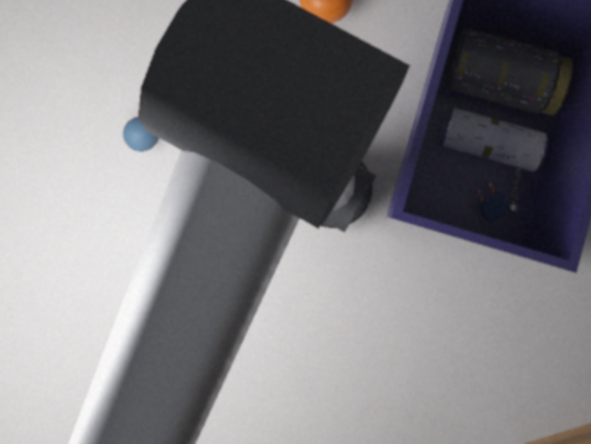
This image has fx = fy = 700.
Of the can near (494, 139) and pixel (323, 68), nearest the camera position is pixel (323, 68).
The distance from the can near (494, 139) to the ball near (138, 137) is 47cm.
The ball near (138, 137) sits 96cm from the camera.
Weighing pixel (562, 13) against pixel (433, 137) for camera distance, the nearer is pixel (562, 13).
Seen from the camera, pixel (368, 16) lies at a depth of 97cm.
